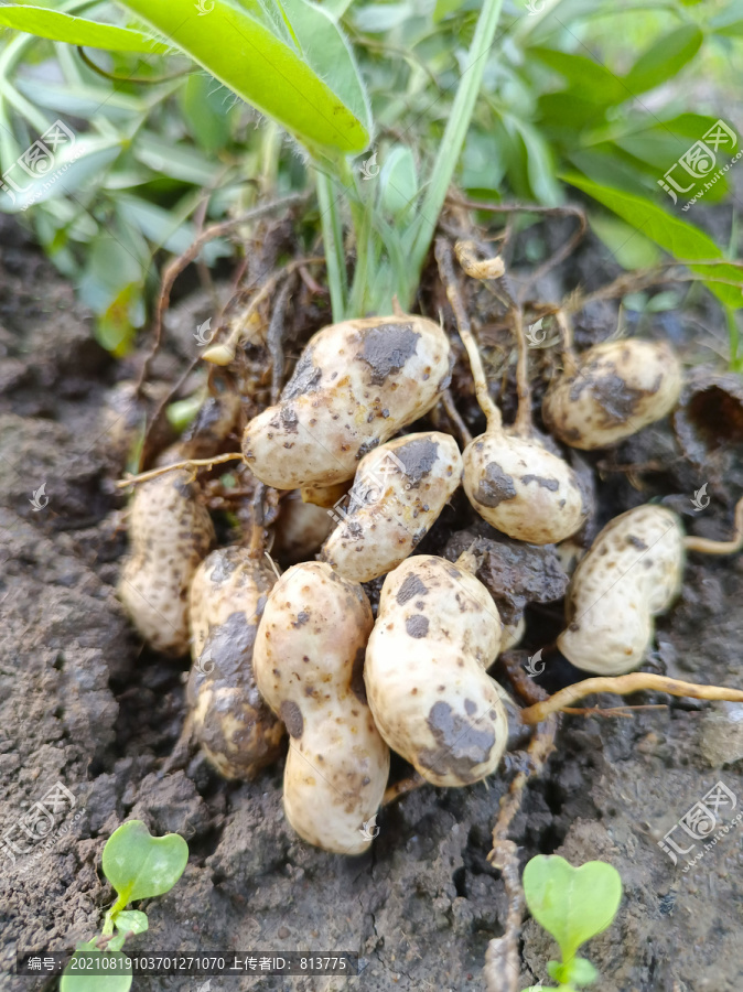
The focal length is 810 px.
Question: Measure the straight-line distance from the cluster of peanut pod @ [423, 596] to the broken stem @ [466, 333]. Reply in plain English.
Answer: Straight-line distance, the cluster of peanut pod @ [423, 596] to the broken stem @ [466, 333]: 4.2 centimeters.

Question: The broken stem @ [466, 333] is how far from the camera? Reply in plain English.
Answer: From the lens, the broken stem @ [466, 333] is about 11.8 centimeters away.

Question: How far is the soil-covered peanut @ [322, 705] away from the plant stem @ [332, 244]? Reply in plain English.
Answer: The Euclidean distance from the soil-covered peanut @ [322, 705] to the plant stem @ [332, 244] measures 6.8 centimeters.

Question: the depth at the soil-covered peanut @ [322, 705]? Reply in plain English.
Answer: From where the picture was taken, the soil-covered peanut @ [322, 705] is about 10.3 centimeters away.

